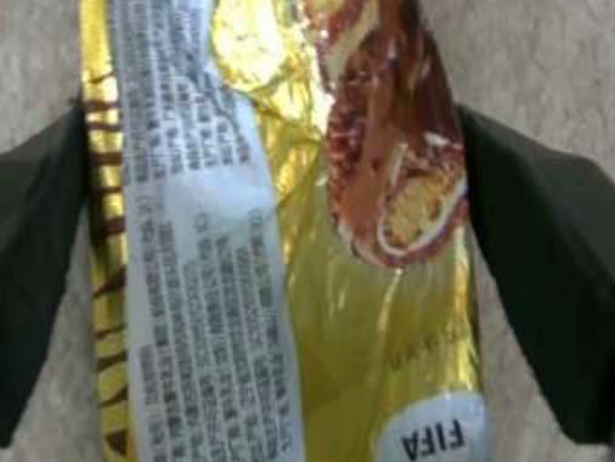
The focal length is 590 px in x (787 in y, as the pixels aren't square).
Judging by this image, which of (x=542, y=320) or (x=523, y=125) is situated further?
(x=523, y=125)

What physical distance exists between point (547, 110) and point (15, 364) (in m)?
0.120

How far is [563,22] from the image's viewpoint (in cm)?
14.5

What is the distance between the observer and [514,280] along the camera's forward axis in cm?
11.2

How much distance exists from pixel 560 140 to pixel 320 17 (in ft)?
0.219

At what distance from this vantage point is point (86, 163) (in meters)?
0.113

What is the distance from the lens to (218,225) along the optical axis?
0.107 m

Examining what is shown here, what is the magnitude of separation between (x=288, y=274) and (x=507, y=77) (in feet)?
0.218

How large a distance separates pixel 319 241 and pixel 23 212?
5.2 centimetres

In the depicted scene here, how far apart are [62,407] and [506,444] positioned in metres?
0.100

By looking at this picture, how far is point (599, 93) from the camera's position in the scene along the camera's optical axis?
14.6 centimetres

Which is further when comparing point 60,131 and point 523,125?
point 523,125

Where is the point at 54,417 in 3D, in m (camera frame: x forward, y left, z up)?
(0.126, 0.056, -0.031)

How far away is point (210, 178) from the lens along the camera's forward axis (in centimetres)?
10.7

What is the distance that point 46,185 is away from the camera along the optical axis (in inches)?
3.77

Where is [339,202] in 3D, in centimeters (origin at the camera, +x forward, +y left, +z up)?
(11.0, -0.5, 0.4)

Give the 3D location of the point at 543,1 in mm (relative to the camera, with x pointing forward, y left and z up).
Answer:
(144, -55, 41)

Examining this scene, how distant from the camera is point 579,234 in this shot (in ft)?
0.311

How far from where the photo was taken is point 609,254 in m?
0.092

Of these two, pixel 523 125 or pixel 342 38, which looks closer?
pixel 342 38

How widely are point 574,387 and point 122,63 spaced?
87 millimetres
